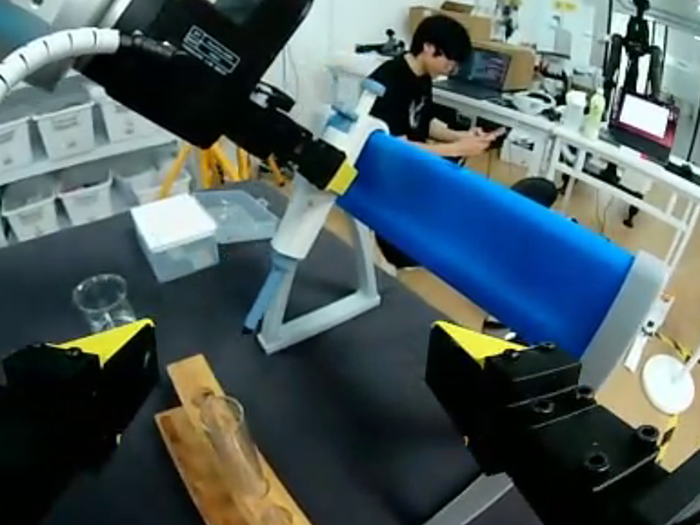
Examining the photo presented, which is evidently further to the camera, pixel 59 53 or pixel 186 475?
pixel 186 475

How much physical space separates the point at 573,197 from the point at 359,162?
115.47 inches

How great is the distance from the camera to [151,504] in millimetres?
266

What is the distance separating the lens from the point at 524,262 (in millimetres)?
199

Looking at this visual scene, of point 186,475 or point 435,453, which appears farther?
point 435,453

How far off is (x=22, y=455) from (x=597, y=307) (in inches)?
8.72

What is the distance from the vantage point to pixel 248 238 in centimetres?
57.3

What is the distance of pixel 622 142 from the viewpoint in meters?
1.315

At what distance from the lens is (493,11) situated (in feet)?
11.534

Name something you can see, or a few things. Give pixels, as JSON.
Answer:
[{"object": "tube", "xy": [228, 436]}]

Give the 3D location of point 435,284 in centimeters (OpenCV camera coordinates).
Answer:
(40.2, 11.0, 178.0)

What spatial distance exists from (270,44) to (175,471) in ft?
1.186

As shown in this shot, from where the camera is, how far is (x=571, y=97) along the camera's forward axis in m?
1.327

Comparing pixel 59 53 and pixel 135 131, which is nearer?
pixel 59 53

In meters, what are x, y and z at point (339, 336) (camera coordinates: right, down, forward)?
(-0.012, 0.091, 0.464)

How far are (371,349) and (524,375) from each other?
1.263 feet

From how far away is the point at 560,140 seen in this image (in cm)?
140.8

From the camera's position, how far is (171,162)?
1940 mm
